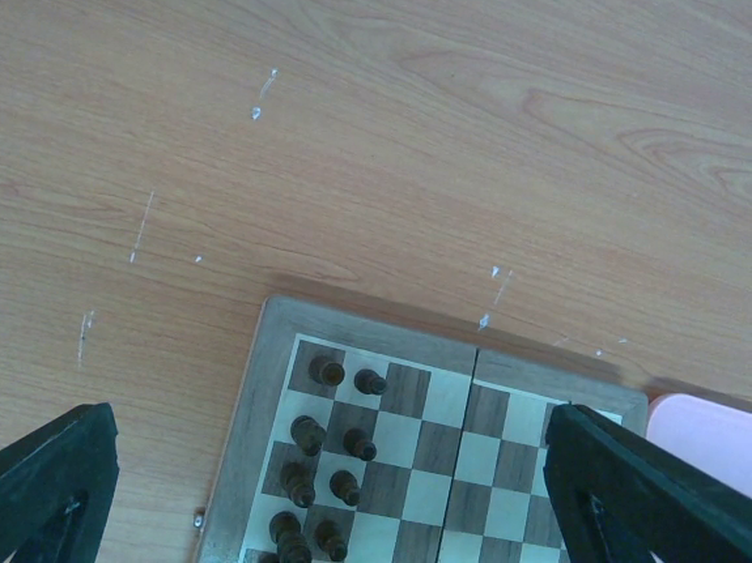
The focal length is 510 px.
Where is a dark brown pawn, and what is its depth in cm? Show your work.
Pixel: (343, 483)
Endpoints: (332, 476), (360, 497)
Span in the image = sqrt((360 - 332)^2 + (497 - 476)^2) = 35 px
Physical span ≈ 2.0 cm
Depth = focal length * physical span / span in the image = 510 * 2.0 / 35 = 29.1 cm
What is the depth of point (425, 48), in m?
0.385
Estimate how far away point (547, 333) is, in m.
0.381
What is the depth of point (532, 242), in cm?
38.8
